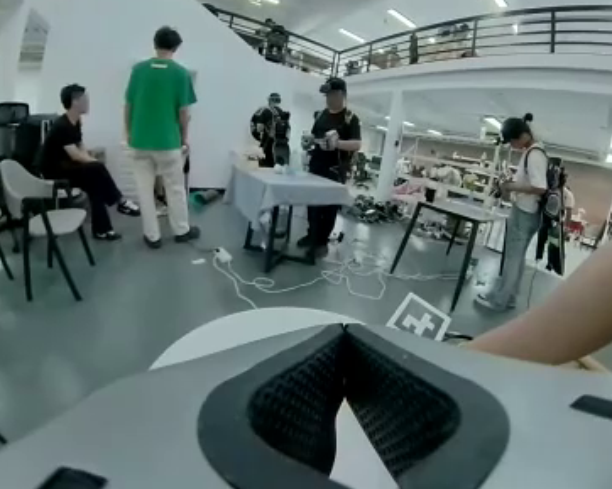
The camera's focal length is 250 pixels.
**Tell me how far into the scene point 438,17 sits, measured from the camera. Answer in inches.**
~203.6 inches

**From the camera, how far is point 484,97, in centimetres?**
~350.6 centimetres

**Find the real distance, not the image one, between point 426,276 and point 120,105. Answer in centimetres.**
~464.5 centimetres

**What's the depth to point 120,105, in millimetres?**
~3054 millimetres

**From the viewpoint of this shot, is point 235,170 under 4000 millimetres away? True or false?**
true

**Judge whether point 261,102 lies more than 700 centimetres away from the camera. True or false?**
false

